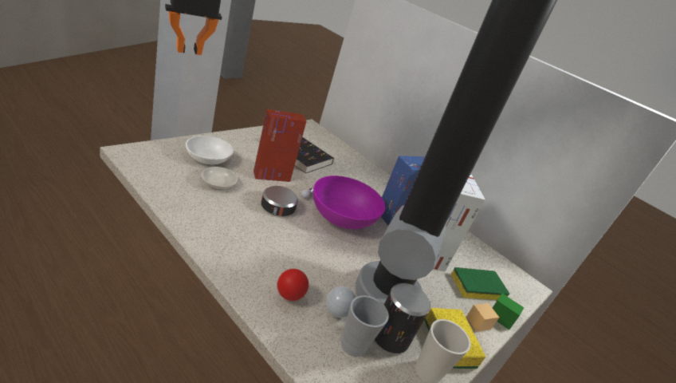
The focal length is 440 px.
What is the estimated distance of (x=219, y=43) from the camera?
237.0 cm

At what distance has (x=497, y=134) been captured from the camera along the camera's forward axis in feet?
3.843

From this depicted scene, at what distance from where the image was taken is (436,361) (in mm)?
726

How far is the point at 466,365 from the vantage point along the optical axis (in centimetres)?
80.7

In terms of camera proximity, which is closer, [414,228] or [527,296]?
[414,228]

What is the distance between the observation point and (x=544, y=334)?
2.293m

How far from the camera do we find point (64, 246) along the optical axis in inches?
73.98

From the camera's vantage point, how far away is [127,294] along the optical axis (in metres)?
1.774

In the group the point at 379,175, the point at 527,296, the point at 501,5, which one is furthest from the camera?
the point at 379,175

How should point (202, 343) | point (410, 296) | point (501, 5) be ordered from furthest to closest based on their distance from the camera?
point (202, 343) > point (410, 296) > point (501, 5)

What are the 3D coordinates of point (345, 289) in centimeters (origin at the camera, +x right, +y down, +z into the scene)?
(1.4, 18.0, 81.4)

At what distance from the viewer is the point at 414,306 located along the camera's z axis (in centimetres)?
74.8

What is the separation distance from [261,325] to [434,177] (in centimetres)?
39.0

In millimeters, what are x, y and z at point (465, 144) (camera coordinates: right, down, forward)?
(198, -74, 688)

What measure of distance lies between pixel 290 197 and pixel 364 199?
20.6 centimetres

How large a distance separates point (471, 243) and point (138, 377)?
119.9 cm

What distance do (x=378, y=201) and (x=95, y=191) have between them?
5.665 feet

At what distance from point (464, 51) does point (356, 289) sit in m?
0.711

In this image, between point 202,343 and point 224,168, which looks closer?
point 224,168

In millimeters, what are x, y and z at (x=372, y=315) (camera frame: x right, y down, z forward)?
(61, 217, 773)

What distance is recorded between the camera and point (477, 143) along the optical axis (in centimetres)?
69.0

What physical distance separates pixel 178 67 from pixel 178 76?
46mm

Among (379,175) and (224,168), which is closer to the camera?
(224,168)
